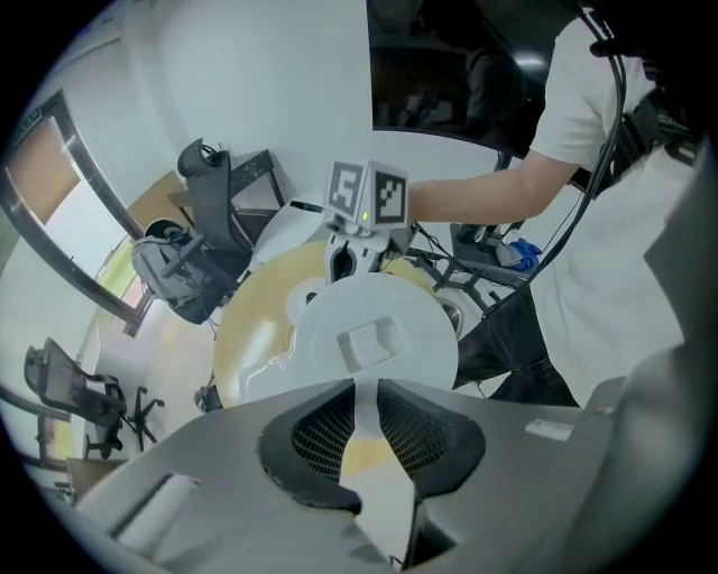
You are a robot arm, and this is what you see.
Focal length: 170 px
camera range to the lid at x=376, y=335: 12.2cm.
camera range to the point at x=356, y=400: 10.7cm.
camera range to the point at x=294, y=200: 105.7cm.
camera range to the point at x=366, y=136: 74.3cm.
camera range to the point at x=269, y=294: 43.0cm.
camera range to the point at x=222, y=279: 69.1cm.
